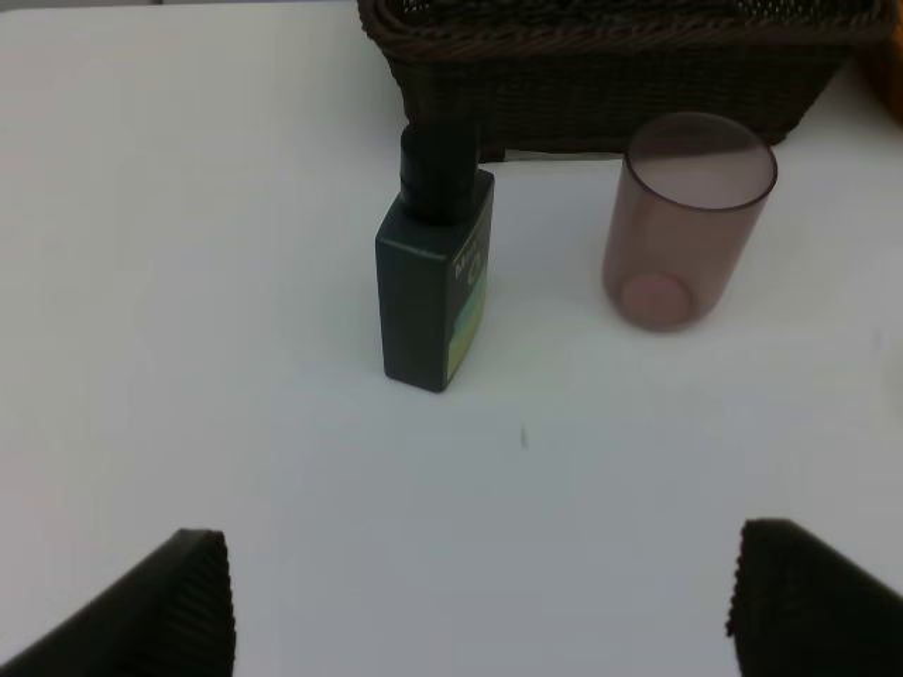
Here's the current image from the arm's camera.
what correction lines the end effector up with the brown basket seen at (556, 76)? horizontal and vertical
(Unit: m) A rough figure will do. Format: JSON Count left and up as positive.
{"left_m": -0.05, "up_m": 0.03}
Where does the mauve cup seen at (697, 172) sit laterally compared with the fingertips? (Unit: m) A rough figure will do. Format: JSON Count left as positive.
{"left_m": -0.11}
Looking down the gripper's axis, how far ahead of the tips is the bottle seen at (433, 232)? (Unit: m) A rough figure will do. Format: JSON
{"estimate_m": 0.23}
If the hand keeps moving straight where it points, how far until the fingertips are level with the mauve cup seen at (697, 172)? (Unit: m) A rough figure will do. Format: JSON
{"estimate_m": 0.31}
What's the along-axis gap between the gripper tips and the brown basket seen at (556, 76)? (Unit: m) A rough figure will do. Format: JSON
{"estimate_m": 0.39}
